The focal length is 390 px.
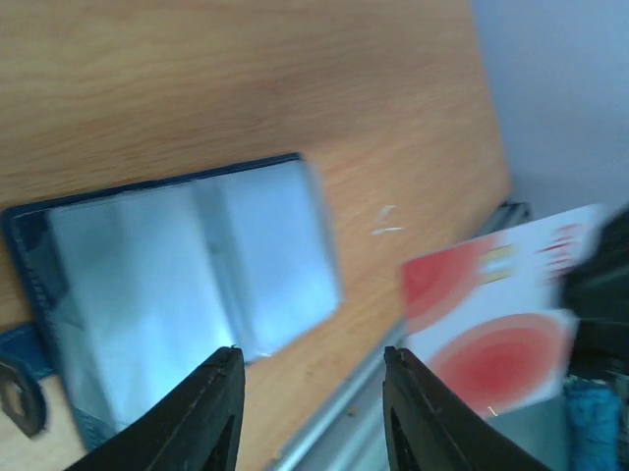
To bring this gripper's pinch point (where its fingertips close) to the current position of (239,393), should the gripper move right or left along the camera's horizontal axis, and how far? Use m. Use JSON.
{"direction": "left", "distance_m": 0.019}

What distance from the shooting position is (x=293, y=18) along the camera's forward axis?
0.261m

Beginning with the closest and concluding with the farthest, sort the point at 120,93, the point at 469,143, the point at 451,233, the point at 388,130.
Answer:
the point at 120,93
the point at 388,130
the point at 451,233
the point at 469,143

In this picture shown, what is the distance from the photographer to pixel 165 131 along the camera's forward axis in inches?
7.24

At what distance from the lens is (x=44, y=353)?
13.6cm

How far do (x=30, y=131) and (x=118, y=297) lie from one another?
0.232ft

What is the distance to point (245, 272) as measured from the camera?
0.638 feet

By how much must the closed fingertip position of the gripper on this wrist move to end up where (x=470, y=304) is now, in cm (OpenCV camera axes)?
(4.4, -1.3, 1.3)

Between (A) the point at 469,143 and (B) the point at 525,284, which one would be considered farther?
(A) the point at 469,143

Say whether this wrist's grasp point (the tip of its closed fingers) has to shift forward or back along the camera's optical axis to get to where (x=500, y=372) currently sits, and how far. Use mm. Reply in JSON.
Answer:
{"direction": "forward", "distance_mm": 31}

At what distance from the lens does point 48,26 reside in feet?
0.499

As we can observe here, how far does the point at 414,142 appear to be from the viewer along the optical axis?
1.216 ft

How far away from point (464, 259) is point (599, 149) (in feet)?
1.971

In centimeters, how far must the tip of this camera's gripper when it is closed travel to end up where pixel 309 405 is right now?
15.6

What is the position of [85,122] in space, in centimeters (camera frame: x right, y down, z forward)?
(-9.3, -4.6, 15.8)

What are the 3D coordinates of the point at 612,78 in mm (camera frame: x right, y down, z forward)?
(404, -208, 511)

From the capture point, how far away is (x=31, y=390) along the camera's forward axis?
0.133m

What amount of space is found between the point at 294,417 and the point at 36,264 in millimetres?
158

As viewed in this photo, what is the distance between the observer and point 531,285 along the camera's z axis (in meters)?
0.107

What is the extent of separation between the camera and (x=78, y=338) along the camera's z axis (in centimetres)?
13.8

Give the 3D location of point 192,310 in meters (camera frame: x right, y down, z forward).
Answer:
(-0.054, 0.035, 0.174)

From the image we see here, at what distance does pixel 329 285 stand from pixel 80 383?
0.139 m

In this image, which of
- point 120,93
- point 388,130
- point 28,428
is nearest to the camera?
point 28,428

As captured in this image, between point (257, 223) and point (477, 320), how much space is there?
0.122 metres

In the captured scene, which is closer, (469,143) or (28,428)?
(28,428)

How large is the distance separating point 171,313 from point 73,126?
87 mm
